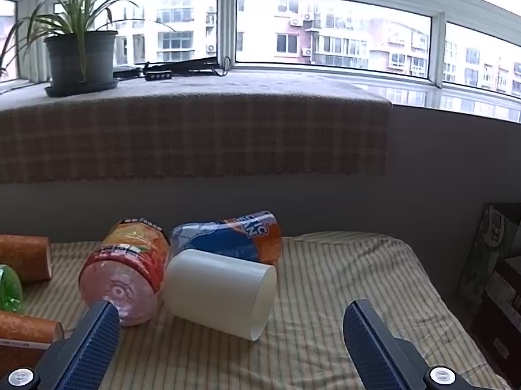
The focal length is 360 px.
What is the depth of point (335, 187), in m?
0.593
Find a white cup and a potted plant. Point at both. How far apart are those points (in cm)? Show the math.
White cup: pixel (224, 293), depth ≈ 30.5 cm
Potted plant: pixel (63, 20), depth ≈ 53.6 cm
Difference across the image ≈ 52.1 cm
Depth difference = 53.6 - 30.5 = 23.1 cm
Distance = √(difference across the image² + depth difference²) = √(52.1² + 23.1²) = 57.0 cm
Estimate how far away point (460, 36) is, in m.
1.205
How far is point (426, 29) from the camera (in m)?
1.199
